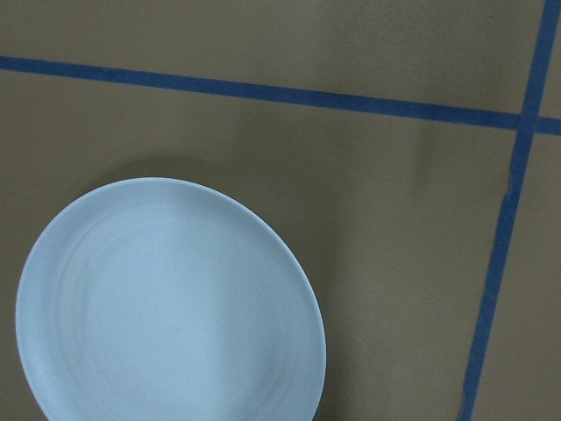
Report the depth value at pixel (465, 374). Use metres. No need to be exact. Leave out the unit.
0.27
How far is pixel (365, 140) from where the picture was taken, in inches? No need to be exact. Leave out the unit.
11
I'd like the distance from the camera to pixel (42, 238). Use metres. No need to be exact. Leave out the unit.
0.28
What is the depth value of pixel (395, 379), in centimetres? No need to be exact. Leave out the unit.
28
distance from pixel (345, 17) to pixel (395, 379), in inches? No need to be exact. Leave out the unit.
10
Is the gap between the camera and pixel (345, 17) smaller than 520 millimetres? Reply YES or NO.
YES
